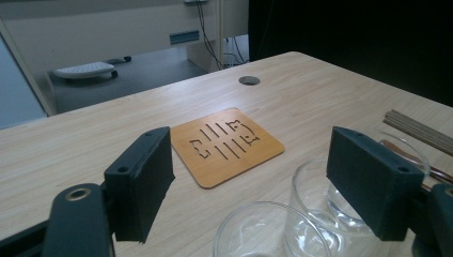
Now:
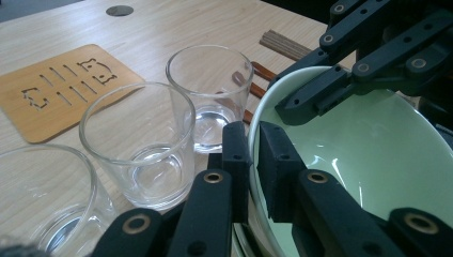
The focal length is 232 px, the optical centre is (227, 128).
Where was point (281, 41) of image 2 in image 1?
[407, 122]
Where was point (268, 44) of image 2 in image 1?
[394, 124]
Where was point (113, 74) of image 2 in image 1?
[256, 136]
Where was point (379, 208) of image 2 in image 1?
out of view
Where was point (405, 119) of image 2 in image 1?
out of view
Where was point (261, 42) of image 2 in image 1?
[385, 121]
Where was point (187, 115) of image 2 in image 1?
hidden
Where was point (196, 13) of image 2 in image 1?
[314, 87]
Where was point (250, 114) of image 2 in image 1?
hidden
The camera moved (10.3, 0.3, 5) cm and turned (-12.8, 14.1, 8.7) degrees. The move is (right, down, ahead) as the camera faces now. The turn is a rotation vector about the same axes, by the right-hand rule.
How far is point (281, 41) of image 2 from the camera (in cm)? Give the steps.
Same point in image 1: (407, 122)
Lens distortion: small
Corrected for the turn = (407, 122) rotated by (12.8, -14.1, -8.7) degrees = (328, 53)
Shift in x = 328 - 281 = 47 px
Pixels from centre = 328 - 227 = 101 px
Depth = (focal length * move right - pixels from centre * move ahead) / shift = (232 * 10.3 - 101 * 5) / 47 = (2389.6 - 505) / 47 = 1884.6 / 47 = 40.1 cm
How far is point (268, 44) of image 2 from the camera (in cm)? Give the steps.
Same point in image 1: (394, 124)
Lens distortion: small
Corrected for the turn = (394, 124) rotated by (12.8, -14.1, -8.7) degrees = (318, 56)
Shift in x = 318 - 268 = 50 px
Pixels from centre = 318 - 227 = 91 px
Depth = (focal length * move right - pixels from centre * move ahead) / shift = (232 * 10.3 - 91 * 5) / 50 = (2389.6 - 455) / 50 = 1934.6 / 50 = 38.7 cm
